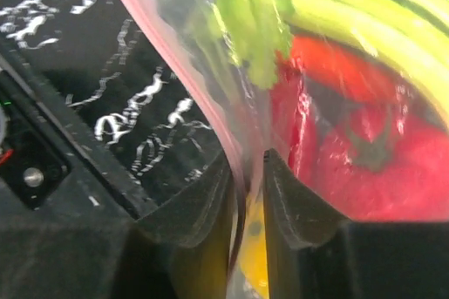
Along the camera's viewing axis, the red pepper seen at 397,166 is 260 mm out.
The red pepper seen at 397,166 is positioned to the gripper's right.
